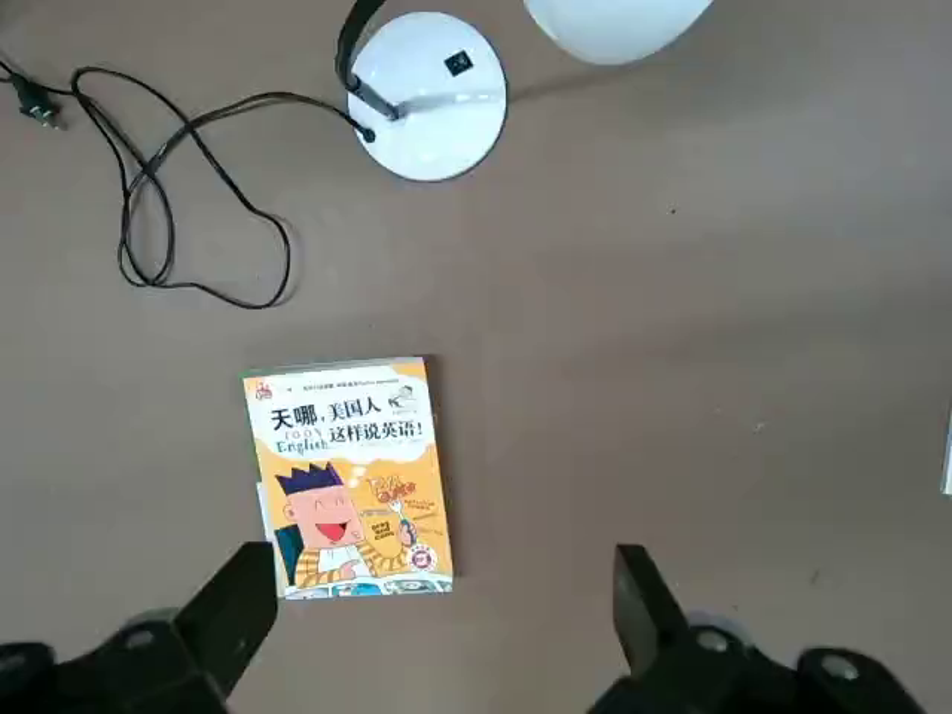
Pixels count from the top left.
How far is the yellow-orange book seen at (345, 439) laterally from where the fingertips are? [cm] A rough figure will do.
Close to 13 cm left.

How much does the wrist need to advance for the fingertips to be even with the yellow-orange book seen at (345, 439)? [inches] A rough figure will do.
About 16 in along the axis.

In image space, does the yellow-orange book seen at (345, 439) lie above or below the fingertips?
The yellow-orange book seen at (345, 439) appears above the fingertips in the picture.

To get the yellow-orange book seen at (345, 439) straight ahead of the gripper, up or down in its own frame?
Move down.

